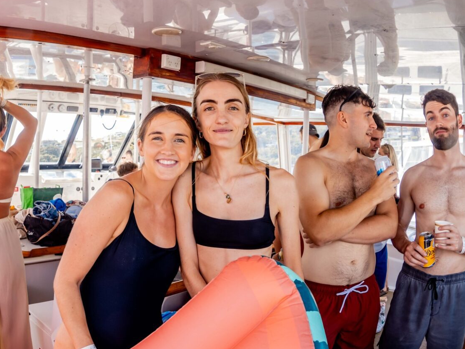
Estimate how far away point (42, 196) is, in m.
2.88
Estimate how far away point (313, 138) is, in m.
2.44
